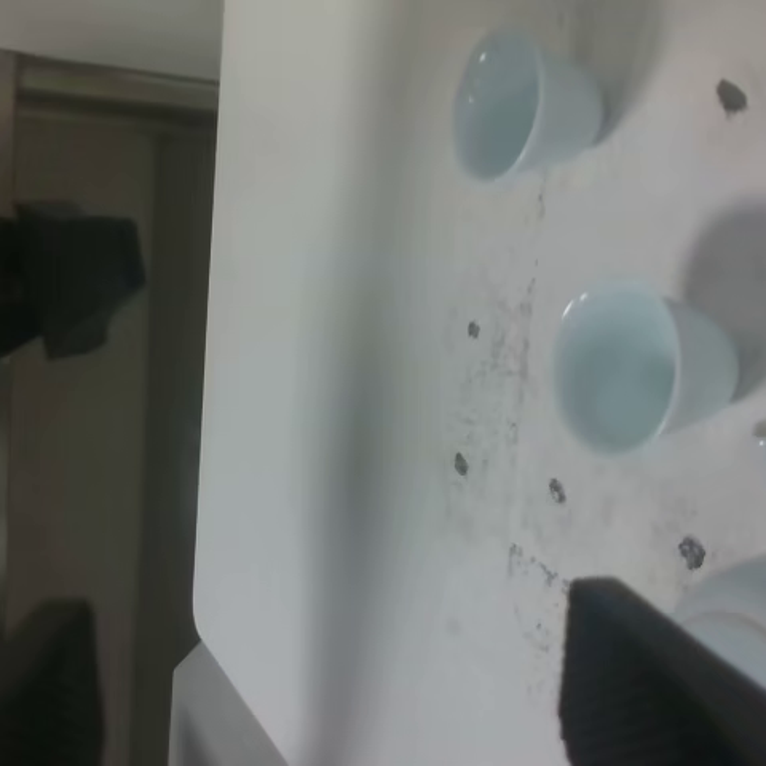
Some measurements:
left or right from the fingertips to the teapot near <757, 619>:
right
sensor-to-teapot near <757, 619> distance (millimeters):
207
